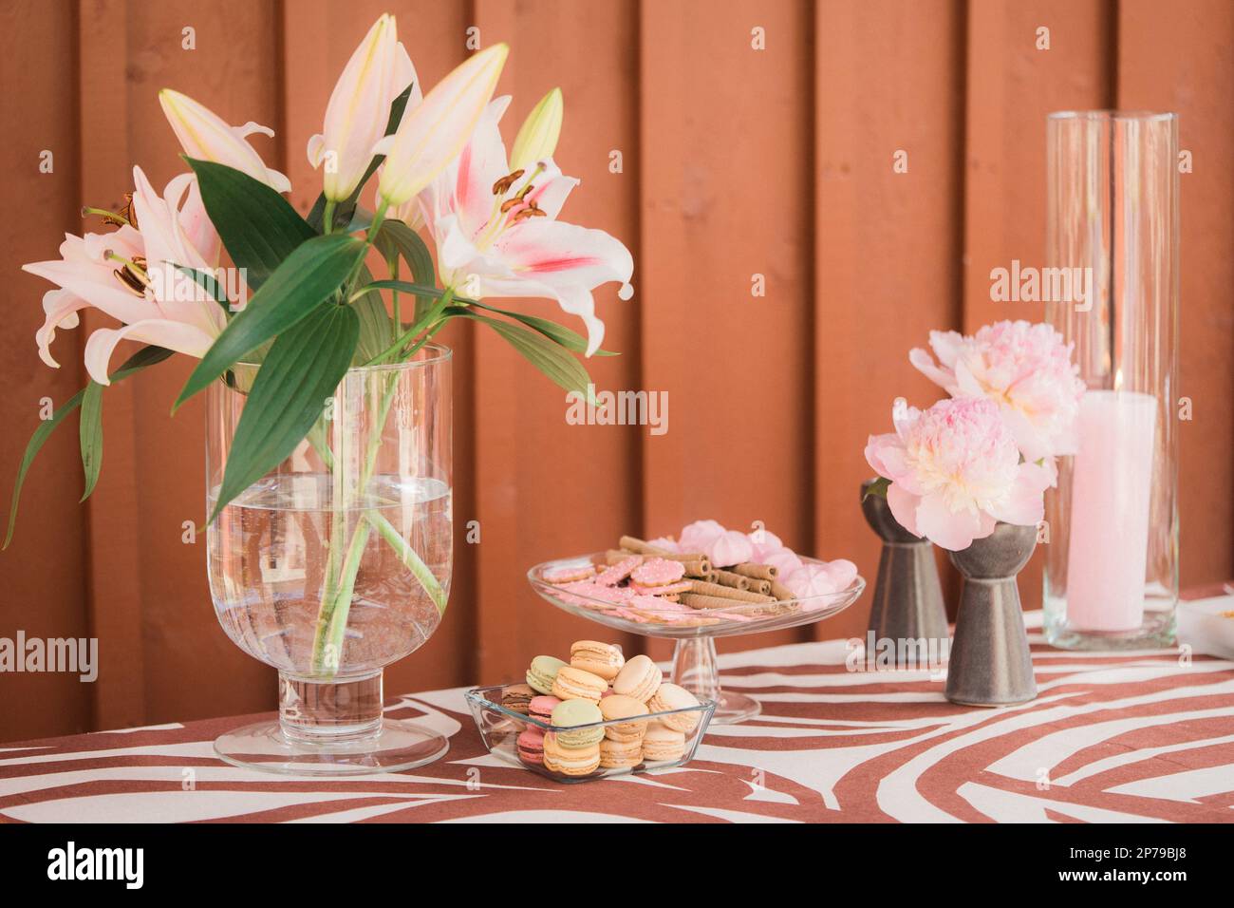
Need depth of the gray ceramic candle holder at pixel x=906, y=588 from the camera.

69.1 inches

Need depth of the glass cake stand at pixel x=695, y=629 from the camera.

61.1 inches

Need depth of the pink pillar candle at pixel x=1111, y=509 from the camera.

68.8 inches

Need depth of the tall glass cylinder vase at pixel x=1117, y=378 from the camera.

69.7 inches

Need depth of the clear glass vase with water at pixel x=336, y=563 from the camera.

56.3 inches

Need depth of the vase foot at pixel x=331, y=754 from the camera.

58.6 inches

